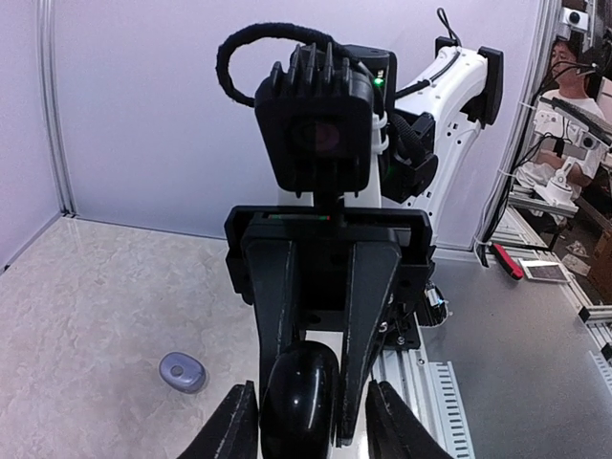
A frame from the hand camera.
Checking the point at (83, 354) against the point at (68, 74), the farther from the camera turns out to be the point at (68, 74).
In camera coordinates, the point at (430, 329) has a depth of 0.519 m.
Going straight from the point at (68, 74) to the point at (73, 260) covers 0.411 m.
